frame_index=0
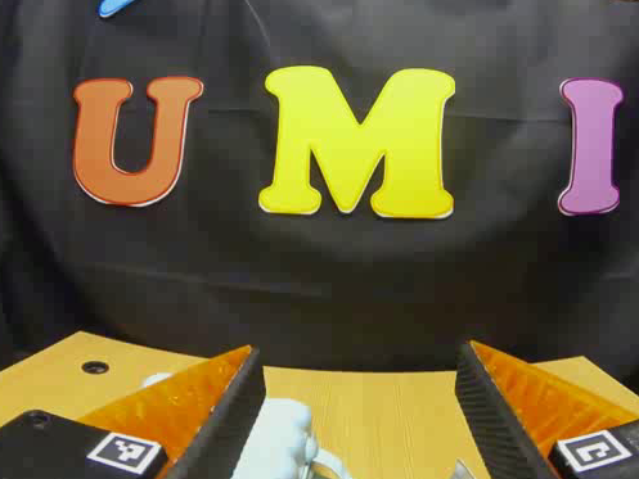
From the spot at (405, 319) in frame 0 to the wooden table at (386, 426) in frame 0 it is 24.7 cm.
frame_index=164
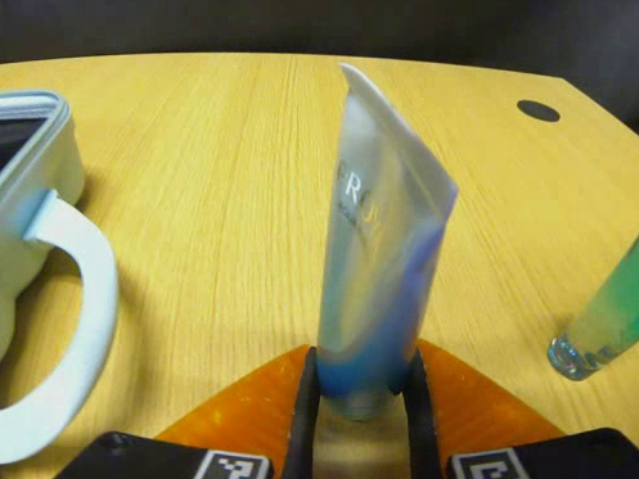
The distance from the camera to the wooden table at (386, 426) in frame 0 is 53.9 cm.
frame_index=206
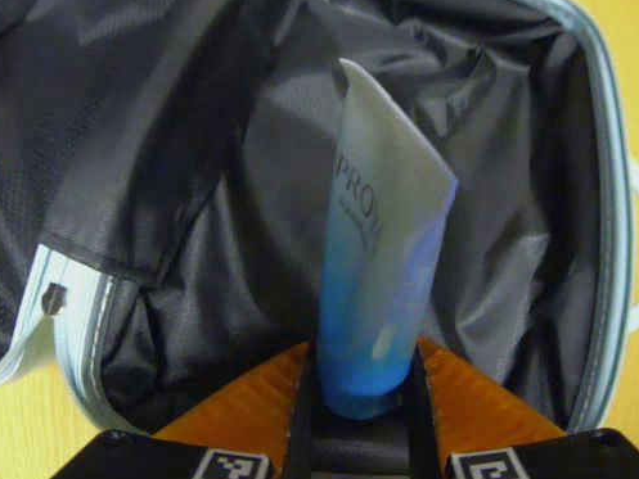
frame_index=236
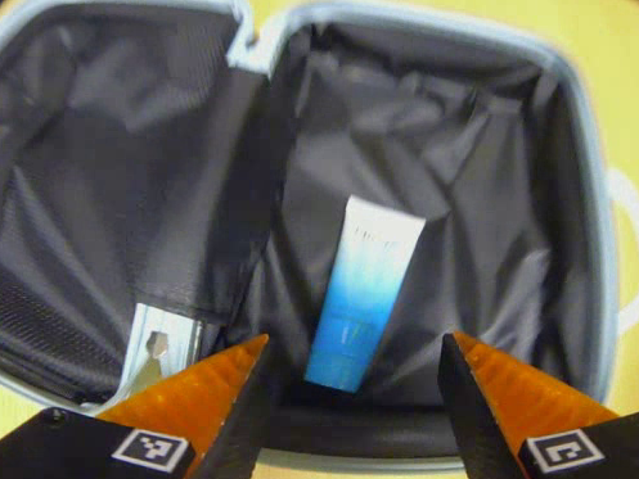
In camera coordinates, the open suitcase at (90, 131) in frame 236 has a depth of 22.5 cm.
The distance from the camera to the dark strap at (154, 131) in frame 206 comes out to 14.6 cm.
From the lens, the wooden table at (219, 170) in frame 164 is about 27.2 cm away.
